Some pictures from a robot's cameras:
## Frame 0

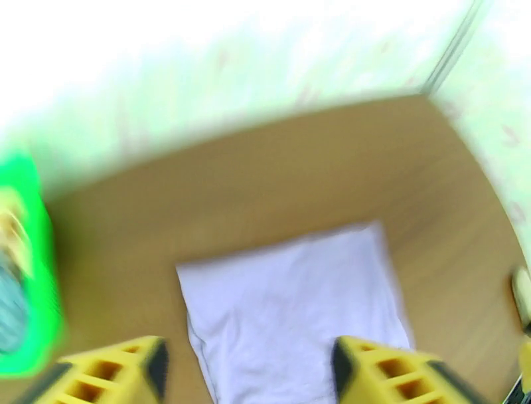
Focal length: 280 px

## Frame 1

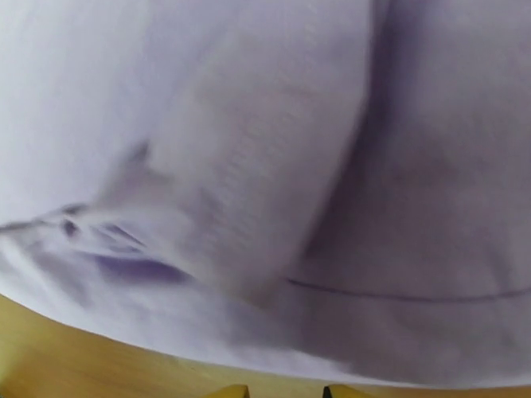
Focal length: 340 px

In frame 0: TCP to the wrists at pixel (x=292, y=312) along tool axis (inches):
6.2
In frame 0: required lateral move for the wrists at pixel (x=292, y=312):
right
